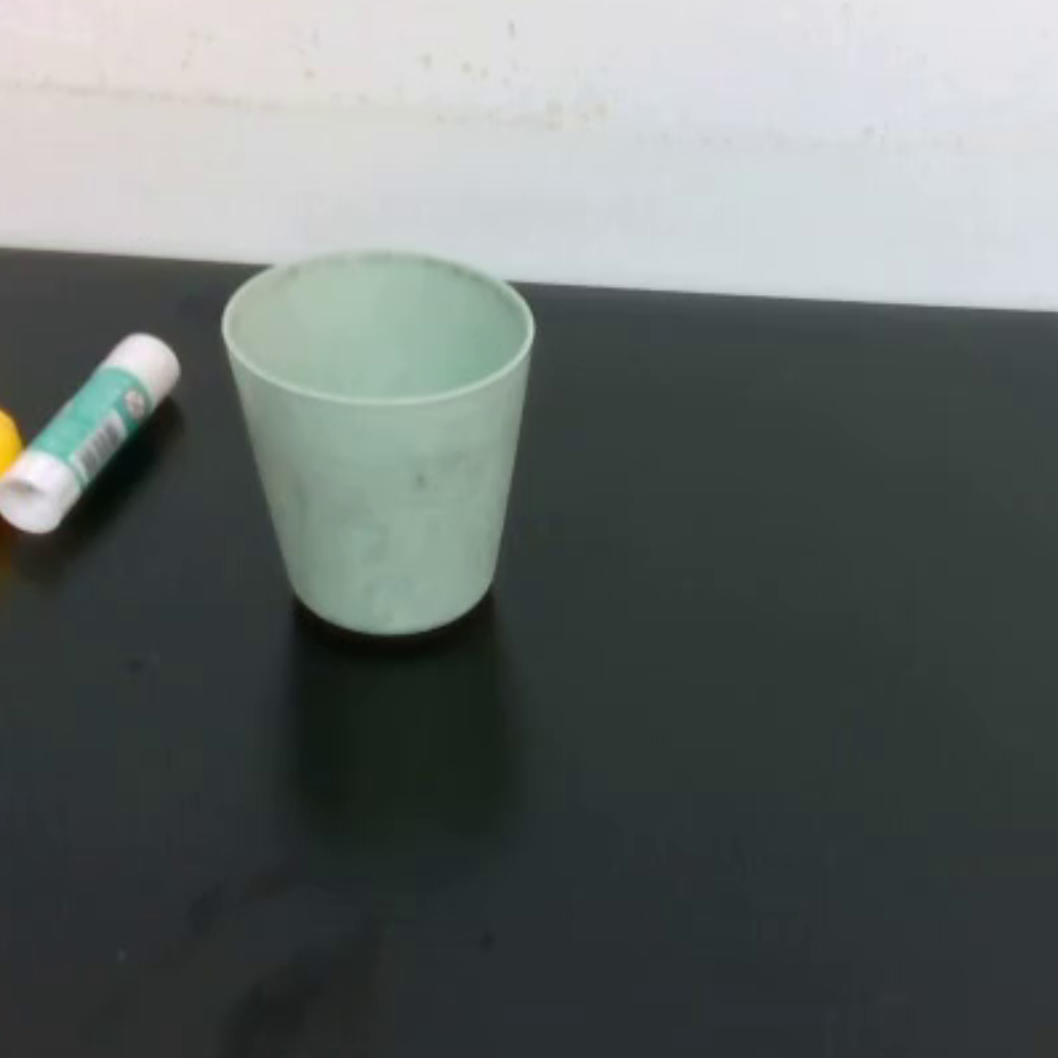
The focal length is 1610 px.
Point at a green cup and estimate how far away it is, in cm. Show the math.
Position in the image: (379, 361)
Endpoints: (378, 254), (378, 632)
Span in pixels = 632 - 254 = 378 px
Physical span ≈ 12.1 cm
Depth = focal length * physical span / span in pixels = 1610 * 12.1 / 378 = 51.5 cm
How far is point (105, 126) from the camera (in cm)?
69.1
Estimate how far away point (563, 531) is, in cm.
56.3
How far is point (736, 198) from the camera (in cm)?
71.8
